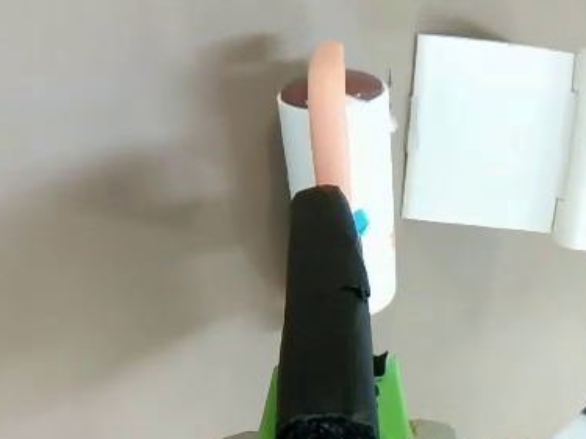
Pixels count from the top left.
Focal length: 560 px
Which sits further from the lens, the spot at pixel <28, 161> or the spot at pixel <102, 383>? spot at pixel <102, 383>
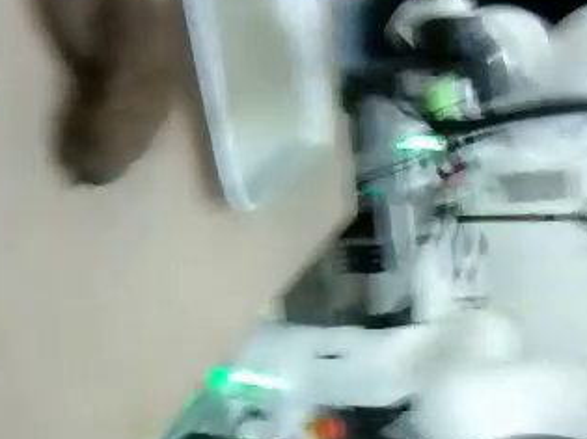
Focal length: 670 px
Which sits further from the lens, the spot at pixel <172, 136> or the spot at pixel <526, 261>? spot at pixel <526, 261>
